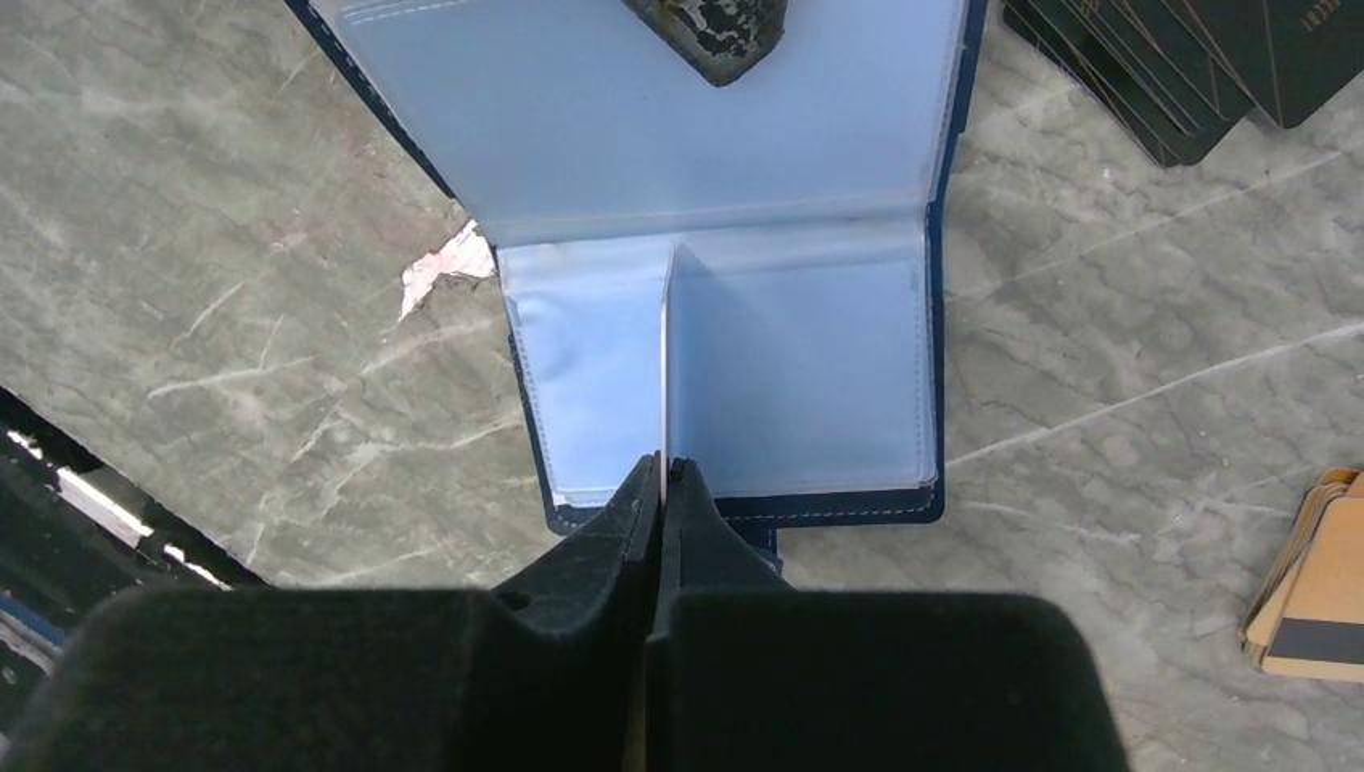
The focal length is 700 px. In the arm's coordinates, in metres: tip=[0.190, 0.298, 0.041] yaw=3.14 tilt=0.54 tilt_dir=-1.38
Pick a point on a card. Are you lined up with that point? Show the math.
Card: pixel (1285, 44)
Going straight down, the gripper lands at: (682, 429)
Gap right in the picture ≈ 0.117 m
Gap up in the picture ≈ 0.084 m
Picture right, in the arm's axes = (cos(yaw), sin(yaw)) = (cos(3.14), sin(3.14)) = (-1.000, 0.002)
Picture up, in the arm's axes = (-sin(yaw), cos(yaw)) = (-0.002, -1.000)
Move = gap right · picture right + gap up · picture up = 0.117 · (-1.000, 0.002) + 0.084 · (-0.002, -1.000) = (-0.117, -0.084) m
Target = tip + move = (0.190, 0.298) + (-0.117, -0.084) = (0.073, 0.214) m
Length of the move = √((-0.117)² + (-0.084)²) = 0.144 m
Lined up (within 0.02 m)? 0.144 ≥ 0.02, so no
